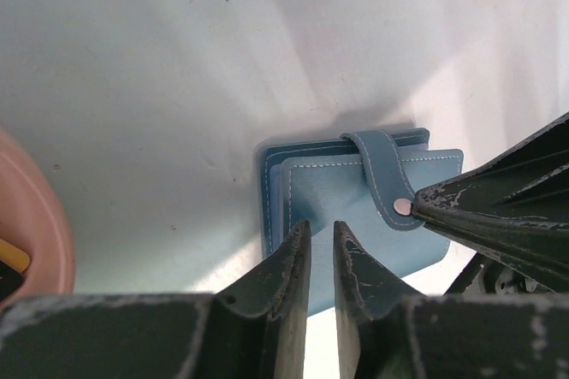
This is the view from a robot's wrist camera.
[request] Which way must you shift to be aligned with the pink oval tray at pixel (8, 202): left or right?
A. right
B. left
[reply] B. left
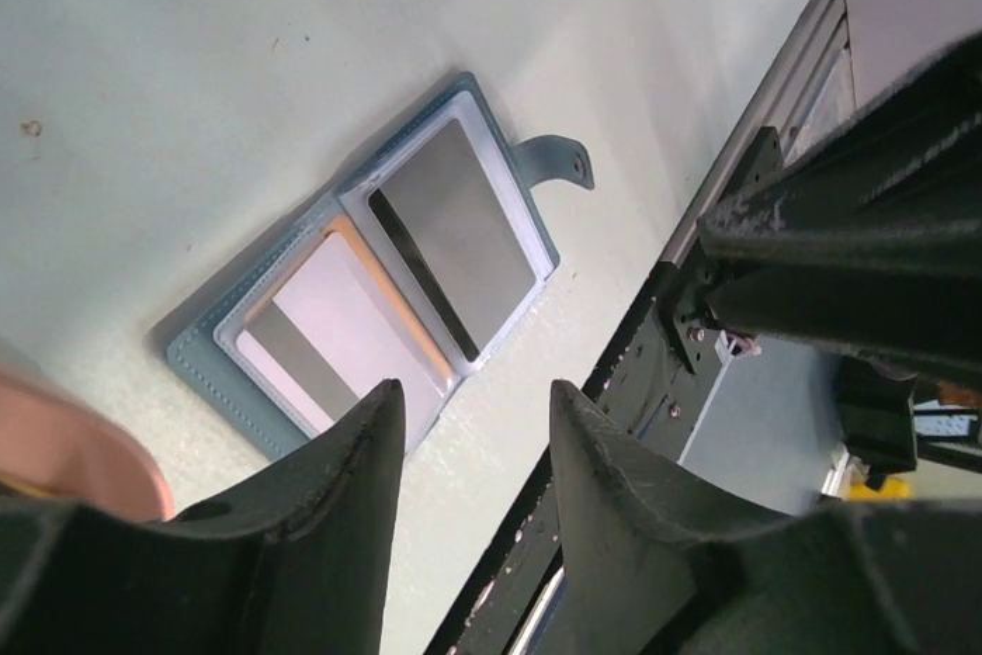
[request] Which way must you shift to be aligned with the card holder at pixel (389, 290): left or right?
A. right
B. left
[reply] B. left
